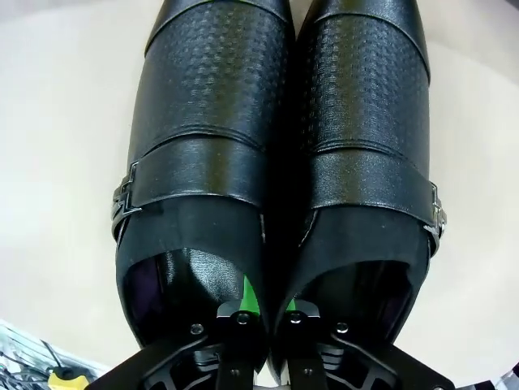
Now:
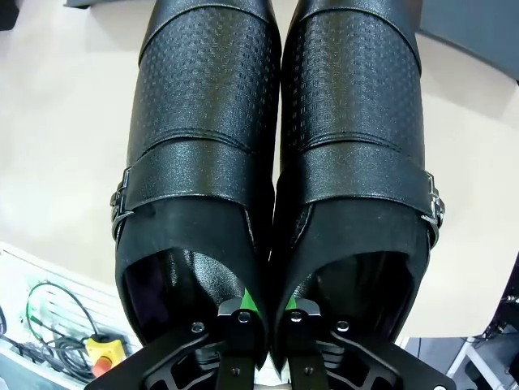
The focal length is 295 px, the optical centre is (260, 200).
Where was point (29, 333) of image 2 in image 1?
out of view
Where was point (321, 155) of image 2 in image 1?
moved
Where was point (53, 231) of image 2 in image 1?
out of view
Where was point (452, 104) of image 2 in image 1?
out of view
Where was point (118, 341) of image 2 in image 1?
[83, 377]
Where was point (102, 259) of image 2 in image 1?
[29, 314]
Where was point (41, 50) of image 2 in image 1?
out of view
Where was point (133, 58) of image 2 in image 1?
[31, 23]
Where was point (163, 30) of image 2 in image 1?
moved
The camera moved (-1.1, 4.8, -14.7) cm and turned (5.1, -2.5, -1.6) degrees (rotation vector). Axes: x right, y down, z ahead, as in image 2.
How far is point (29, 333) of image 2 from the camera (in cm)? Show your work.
Match in image 1: out of view, so can't triangulate
Depth by eye ~ 51.7 cm
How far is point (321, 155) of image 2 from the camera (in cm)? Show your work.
Match in image 1: it moved, so can't triangulate
Depth by eye ~ 10.3 cm
